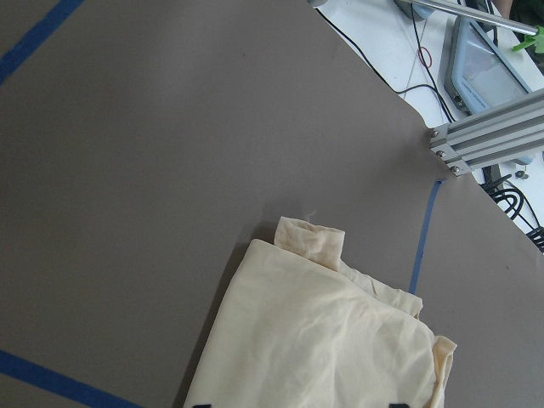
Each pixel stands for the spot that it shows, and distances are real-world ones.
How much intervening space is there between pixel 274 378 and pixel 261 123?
0.21 m

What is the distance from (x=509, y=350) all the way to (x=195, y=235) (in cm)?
45.9

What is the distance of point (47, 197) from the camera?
0.24m

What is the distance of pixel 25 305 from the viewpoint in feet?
0.73

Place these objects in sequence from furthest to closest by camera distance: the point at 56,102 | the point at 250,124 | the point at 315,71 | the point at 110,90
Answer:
the point at 315,71
the point at 250,124
the point at 110,90
the point at 56,102

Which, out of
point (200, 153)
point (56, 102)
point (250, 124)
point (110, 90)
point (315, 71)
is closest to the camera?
point (56, 102)

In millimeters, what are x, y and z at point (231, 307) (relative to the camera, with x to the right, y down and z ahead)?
(-30, 75, 294)

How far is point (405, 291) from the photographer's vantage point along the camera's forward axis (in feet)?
1.38

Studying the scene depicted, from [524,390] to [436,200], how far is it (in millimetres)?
282

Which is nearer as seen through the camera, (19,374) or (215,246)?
(19,374)

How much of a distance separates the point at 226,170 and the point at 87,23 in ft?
0.47

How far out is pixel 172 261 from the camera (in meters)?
0.28

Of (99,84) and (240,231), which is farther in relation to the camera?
(240,231)

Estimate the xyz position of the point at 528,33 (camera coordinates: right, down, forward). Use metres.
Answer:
(0.579, -0.392, 0.889)

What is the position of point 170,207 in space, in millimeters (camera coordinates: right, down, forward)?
(-73, 1, 285)

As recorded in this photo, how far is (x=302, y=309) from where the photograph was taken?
0.33 m

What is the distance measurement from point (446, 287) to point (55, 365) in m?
0.40

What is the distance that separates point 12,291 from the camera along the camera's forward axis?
22.1cm

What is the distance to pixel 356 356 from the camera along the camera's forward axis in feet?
1.17

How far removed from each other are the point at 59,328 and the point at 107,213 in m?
0.07

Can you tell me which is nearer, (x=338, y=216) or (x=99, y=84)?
(x=99, y=84)

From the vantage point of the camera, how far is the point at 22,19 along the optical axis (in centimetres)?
25.2

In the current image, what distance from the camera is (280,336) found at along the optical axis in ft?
1.02
